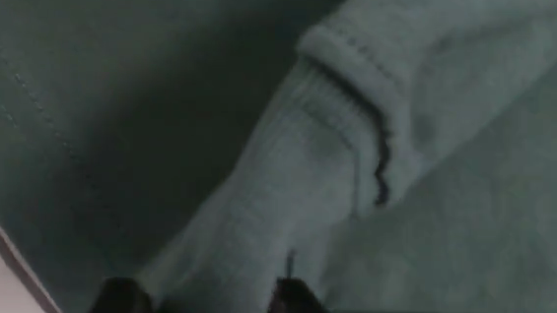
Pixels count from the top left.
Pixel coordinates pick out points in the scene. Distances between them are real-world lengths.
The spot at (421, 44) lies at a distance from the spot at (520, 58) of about 2.5 cm.
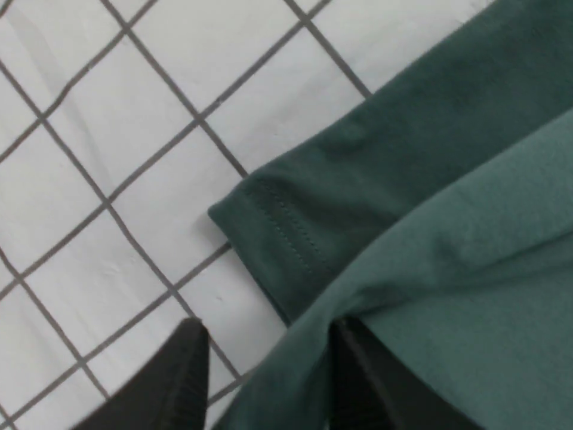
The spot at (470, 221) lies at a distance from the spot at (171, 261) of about 10.3 cm.
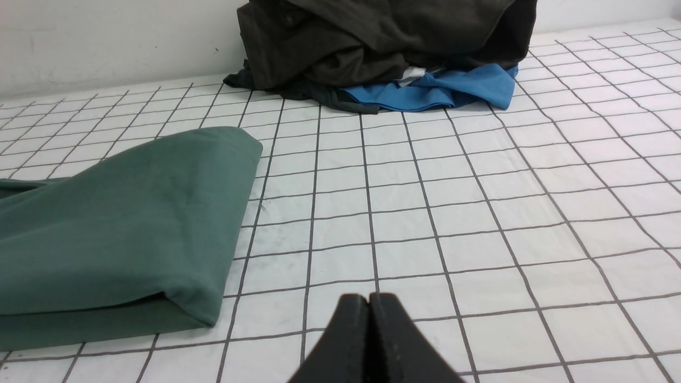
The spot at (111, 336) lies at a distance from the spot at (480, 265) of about 25.2 cm.
